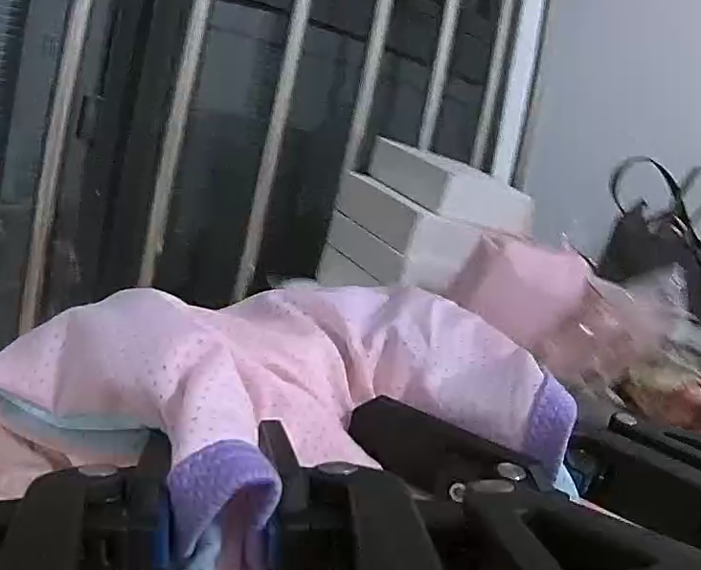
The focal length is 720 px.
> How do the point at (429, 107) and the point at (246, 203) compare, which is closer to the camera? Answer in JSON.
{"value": "point at (246, 203)"}
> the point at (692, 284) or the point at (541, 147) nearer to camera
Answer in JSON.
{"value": "point at (692, 284)"}
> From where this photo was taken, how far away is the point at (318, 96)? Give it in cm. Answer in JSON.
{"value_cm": 88.0}
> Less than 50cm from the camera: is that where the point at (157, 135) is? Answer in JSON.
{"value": false}
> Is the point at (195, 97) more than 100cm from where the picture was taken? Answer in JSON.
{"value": false}
